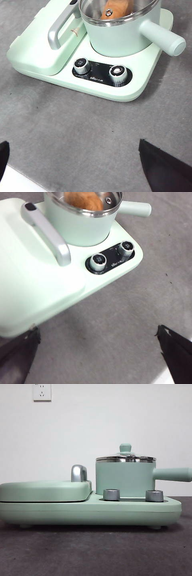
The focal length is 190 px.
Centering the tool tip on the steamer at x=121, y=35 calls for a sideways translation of 9.0 centimeters right.
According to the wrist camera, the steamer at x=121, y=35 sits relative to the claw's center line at 5.6 centimeters up.
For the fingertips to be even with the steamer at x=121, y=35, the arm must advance 27.8 centimeters.
